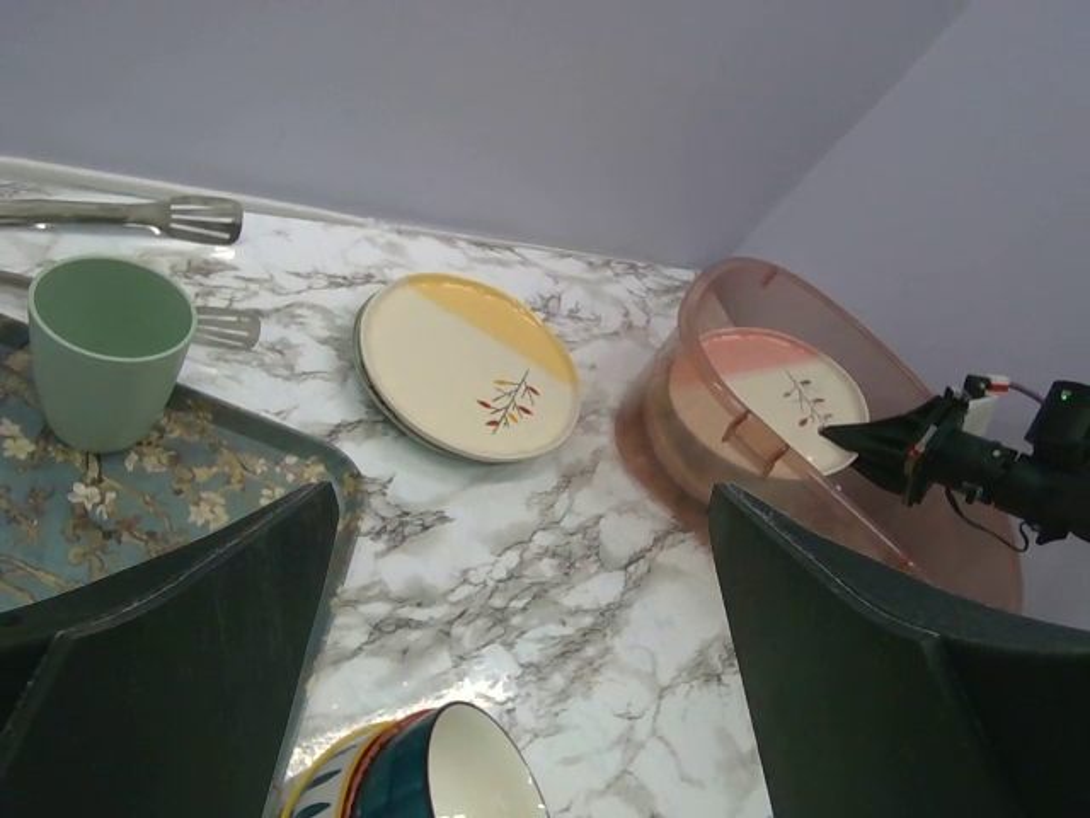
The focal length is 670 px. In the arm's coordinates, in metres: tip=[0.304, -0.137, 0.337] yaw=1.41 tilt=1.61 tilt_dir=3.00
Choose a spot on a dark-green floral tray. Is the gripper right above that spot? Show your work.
Dark-green floral tray: at (86, 518)
Going straight down, the gripper lands at: (245, 802)
Offset right in the image ≈ -0.131 m
Offset up in the image ≈ 0.131 m
Image right, in the arm's axes = (cos(yaw), sin(yaw)) = (cos(1.41), sin(1.41)) = (0.160, 0.987)
Image up, in the arm's axes = (-sin(yaw), cos(yaw)) = (-0.987, 0.160)
Move = offset right × image right + offset up × image up = -0.131 × (0.160, 0.987) + 0.131 × (-0.987, 0.160) = (-0.150, -0.108) m
Goal = tip + move = (0.304, -0.137) + (-0.150, -0.108) = (0.154, -0.245) m
Length of the move = √((-0.150)² + (-0.108)²) = 0.185 m
Lined up (within 0.02 m)? 0.185 ≥ 0.02, so no
